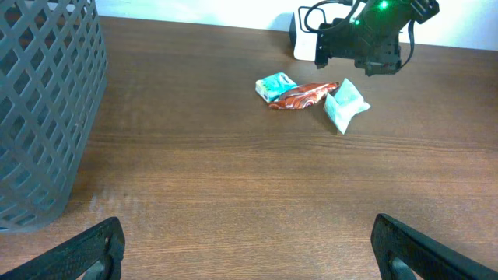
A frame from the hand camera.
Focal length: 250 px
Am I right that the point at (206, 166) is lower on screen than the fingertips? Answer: No
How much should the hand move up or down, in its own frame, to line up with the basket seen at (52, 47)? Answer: 0.043 m up
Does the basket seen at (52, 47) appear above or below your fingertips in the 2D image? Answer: Above
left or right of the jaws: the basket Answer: Left
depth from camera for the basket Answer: 0.276 m
